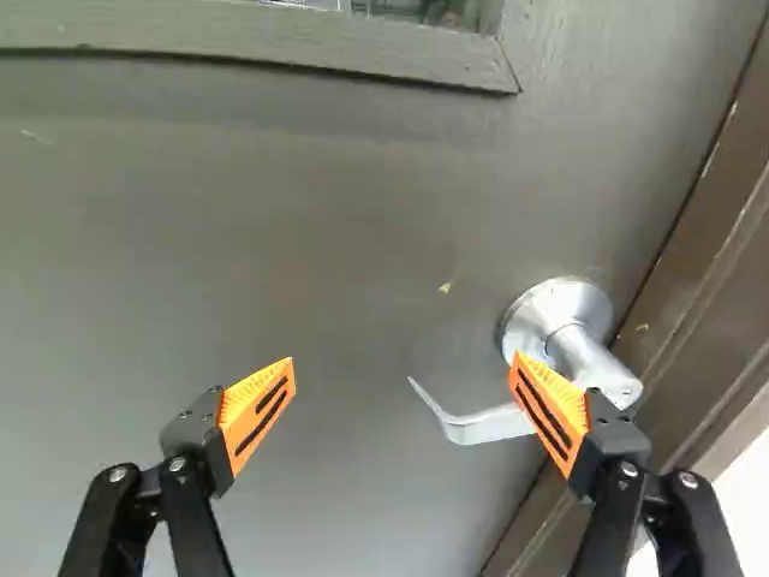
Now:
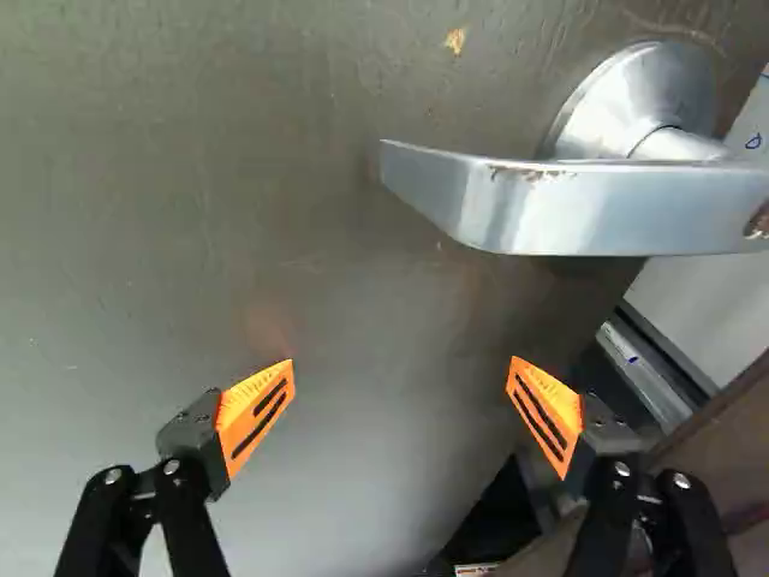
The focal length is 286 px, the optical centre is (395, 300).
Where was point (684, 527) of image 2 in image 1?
on the gripper
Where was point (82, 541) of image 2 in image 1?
on the gripper
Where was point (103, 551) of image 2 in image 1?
on the gripper
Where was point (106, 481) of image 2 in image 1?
on the gripper
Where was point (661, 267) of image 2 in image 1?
hidden
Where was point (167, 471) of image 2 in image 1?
on the gripper
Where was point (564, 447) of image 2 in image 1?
on the gripper
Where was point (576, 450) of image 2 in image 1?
on the gripper
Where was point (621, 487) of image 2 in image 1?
on the gripper
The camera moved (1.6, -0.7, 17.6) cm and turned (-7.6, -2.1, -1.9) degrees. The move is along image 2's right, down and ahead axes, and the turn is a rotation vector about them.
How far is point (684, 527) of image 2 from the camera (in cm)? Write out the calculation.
In image 1: it moves with the camera, so can't triangulate
Depth by eye ~ 8.4 cm
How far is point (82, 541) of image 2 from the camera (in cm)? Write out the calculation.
In image 1: it moves with the camera, so can't triangulate
Depth by eye ~ 7.7 cm
